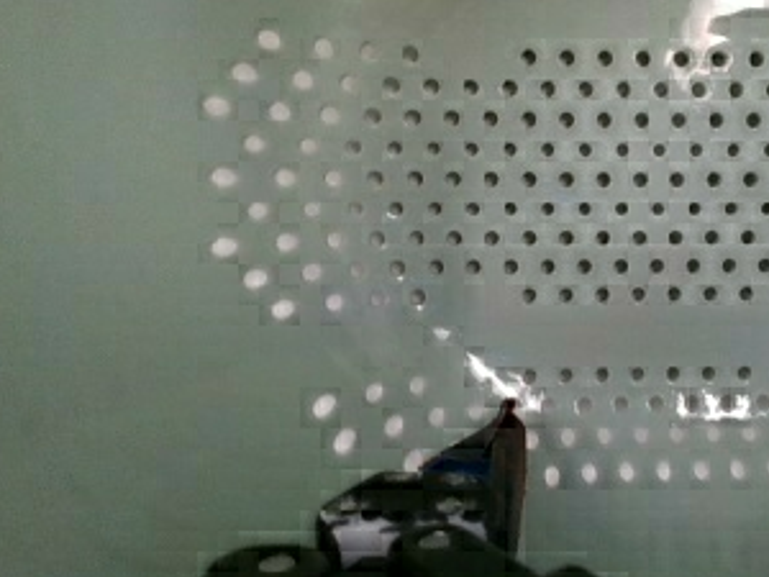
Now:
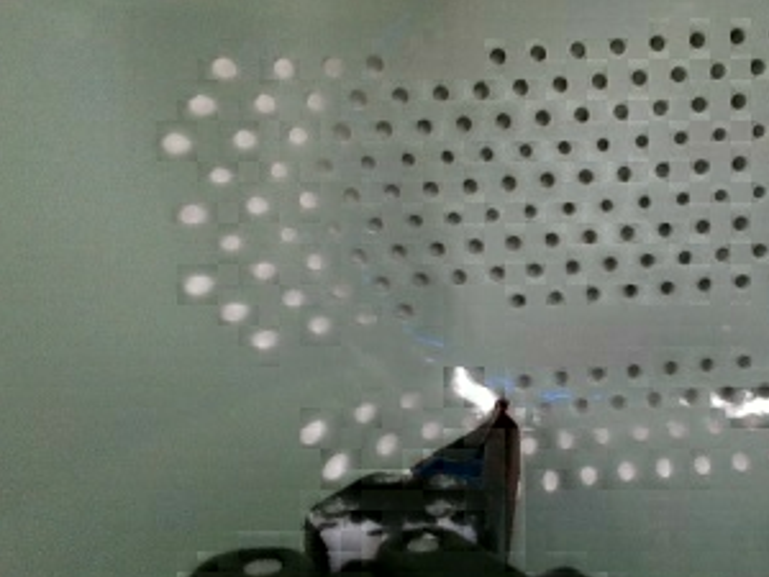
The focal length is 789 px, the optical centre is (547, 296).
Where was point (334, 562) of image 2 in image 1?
on the gripper
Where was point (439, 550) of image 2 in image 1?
on the gripper
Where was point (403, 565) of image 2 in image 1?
on the gripper
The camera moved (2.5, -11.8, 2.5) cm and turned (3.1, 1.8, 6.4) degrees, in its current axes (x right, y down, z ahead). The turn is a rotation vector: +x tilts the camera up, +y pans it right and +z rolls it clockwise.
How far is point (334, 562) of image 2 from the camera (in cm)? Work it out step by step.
In image 1: it moves with the camera, so can't triangulate
Depth ≈ 10.5 cm
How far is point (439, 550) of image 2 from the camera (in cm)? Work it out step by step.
In image 1: it moves with the camera, so can't triangulate
Depth ≈ 10.1 cm
